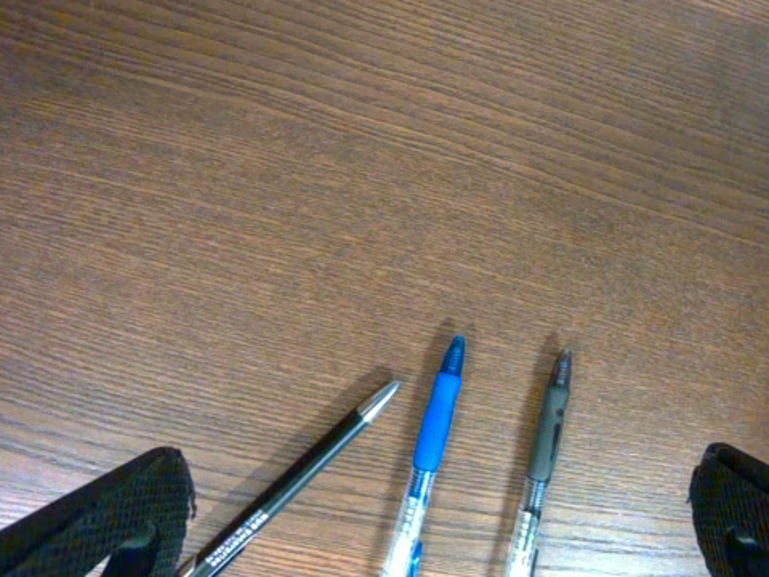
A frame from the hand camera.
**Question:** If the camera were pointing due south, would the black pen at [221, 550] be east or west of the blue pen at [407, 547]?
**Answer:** east

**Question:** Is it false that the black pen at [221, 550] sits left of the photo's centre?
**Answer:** no

